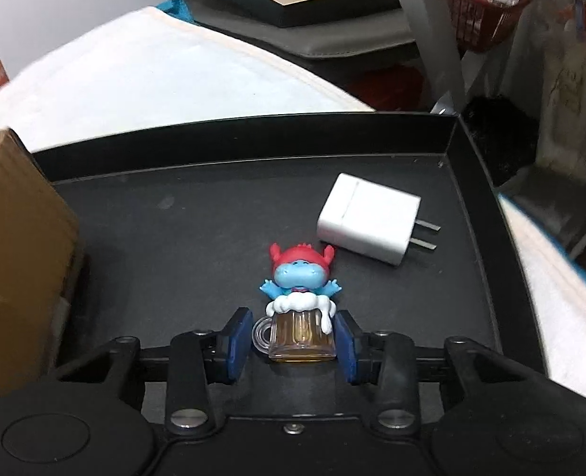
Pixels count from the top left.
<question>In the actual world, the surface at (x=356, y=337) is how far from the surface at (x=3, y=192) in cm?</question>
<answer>My estimate is 15.2 cm.</answer>
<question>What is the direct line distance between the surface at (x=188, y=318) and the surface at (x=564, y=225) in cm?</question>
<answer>About 77.4 cm.</answer>
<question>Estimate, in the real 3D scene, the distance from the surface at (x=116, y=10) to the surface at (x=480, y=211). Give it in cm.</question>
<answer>The distance is about 154.6 cm.</answer>
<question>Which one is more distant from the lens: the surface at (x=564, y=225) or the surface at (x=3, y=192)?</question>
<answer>The surface at (x=564, y=225) is more distant.</answer>
